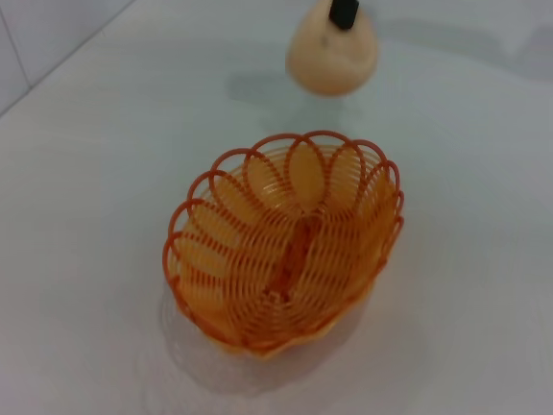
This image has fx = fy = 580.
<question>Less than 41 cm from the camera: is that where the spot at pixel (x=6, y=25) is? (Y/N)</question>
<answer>N</answer>
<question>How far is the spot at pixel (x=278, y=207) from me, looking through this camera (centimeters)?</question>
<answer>40</answer>
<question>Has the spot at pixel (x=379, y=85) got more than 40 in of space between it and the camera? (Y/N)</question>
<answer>N</answer>
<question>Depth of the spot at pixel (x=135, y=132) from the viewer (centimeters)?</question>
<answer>52</answer>
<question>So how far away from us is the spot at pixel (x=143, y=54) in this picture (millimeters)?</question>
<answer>635</answer>
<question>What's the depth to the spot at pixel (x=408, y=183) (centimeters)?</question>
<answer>44</answer>
